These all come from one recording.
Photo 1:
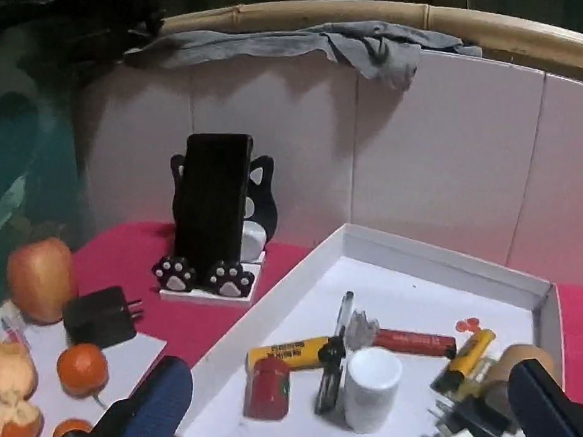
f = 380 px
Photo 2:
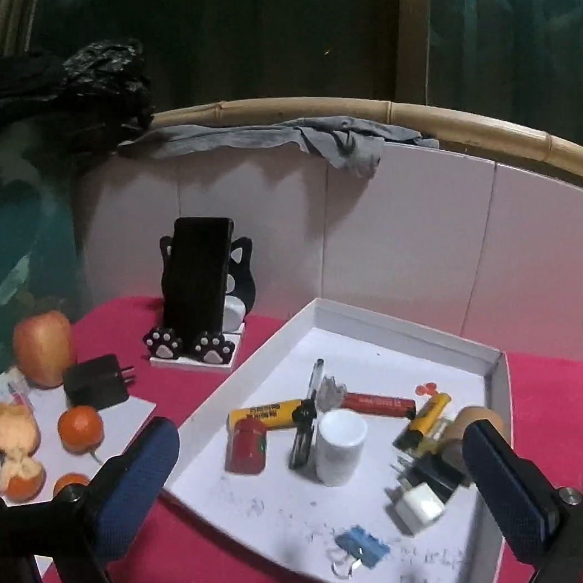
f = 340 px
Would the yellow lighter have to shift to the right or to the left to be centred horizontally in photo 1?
left
